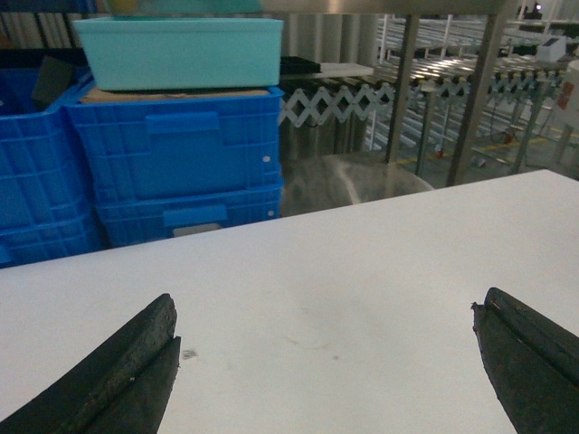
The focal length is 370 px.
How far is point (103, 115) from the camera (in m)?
0.52
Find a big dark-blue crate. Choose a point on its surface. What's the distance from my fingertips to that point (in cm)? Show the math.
Where the fingertips would meet: at (329, 308), depth ≈ 10.0 cm
Big dark-blue crate: at (167, 148), depth ≈ 56.8 cm
Ahead = object depth - fingertip depth = 56.8 - 10.0 = 46.8 cm
Right of the fingertips ≈ -21.1 cm
Down from the fingertips ≈ -14.2 cm
Straight-line distance = √(ahead² + right² + down²) = √(46.8² + (-21.1)² + (-14.2)²) = 53.3 cm
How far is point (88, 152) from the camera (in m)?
0.54
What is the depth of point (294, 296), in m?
0.48
